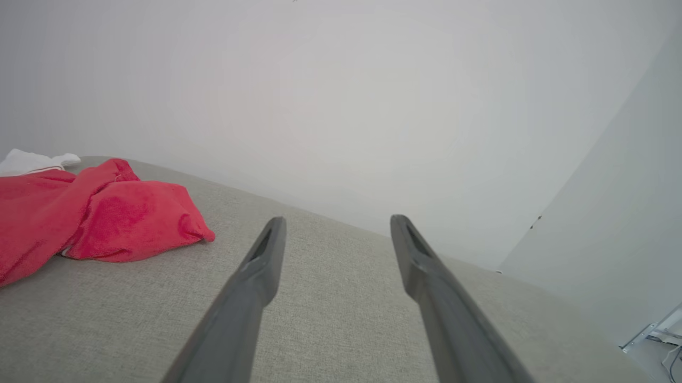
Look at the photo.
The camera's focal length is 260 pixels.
Which is further into the scene, the point at x=102, y=221 or the point at x=349, y=301? Use a full sentence. -> As for the point at x=102, y=221 and the point at x=349, y=301, the farther away is the point at x=349, y=301.
Which is further into the scene, the point at x=586, y=18 or the point at x=400, y=352? Use a full sentence. -> As for the point at x=586, y=18 and the point at x=400, y=352, the farther away is the point at x=586, y=18.
Which is further into the scene, the point at x=218, y=60 or the point at x=553, y=144? Use a full sentence. -> As for the point at x=218, y=60 and the point at x=553, y=144, the farther away is the point at x=553, y=144.
Quick one: depth of the point at x=298, y=150? Use a full sentence. -> From the look of it, the point at x=298, y=150 is 58.4 centimetres from the camera.
Could you tell me how far apart the point at x=586, y=18 and the point at x=553, y=144 really are? Use a full sentence. -> The real-world distance between the point at x=586, y=18 and the point at x=553, y=144 is approximately 28.1 centimetres.
In three-dimensional space, how far apart are the point at x=298, y=150 and the point at x=400, y=352? Use a full sentence. -> Going straight from the point at x=298, y=150 to the point at x=400, y=352 covers 43.3 centimetres.
I want to know how far the point at x=102, y=221 is from the point at x=349, y=301. Use a full sentence. -> The segment joining the point at x=102, y=221 and the point at x=349, y=301 has a length of 26.2 centimetres.
